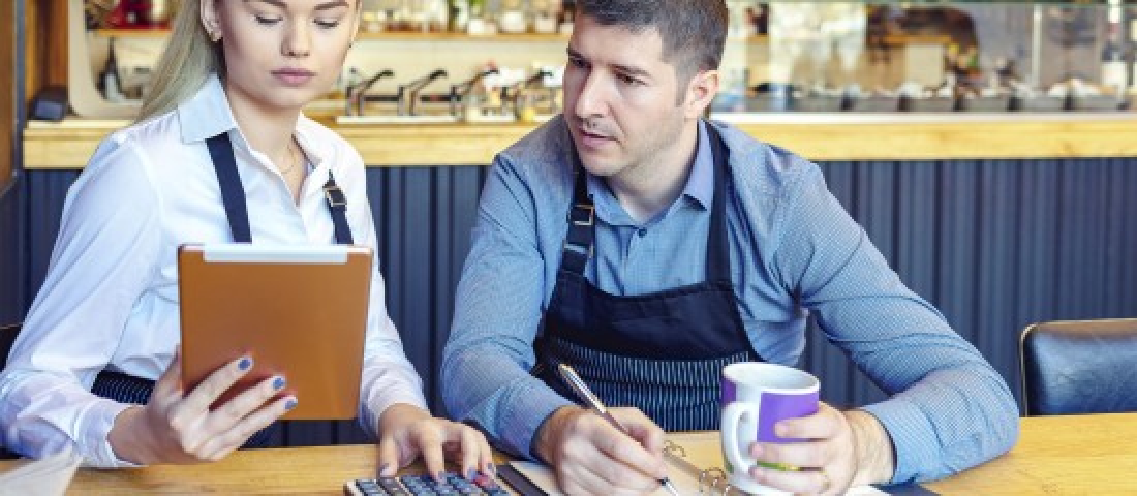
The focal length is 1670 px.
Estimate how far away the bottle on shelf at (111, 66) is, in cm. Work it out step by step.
Endpoints: (108, 38), (120, 100)
Physical size ≈ 18.8 cm
Size in pixels = √((120 − 108)² + (100 − 38)²) = 63 px
Distance from the camera = focal length × physical size ÷ size in pixels = 1670 × 18.8 ÷ 63 = 498.3 cm
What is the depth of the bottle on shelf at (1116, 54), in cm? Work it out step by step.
Endpoints: (1121, 0), (1121, 97)
Physical size ≈ 30.3 cm
Size in pixels = 97 − 0 = 97 px
Distance from the camera = focal length × physical size ÷ size in pixels = 1670 × 30.3 ÷ 97 = 521.7 cm
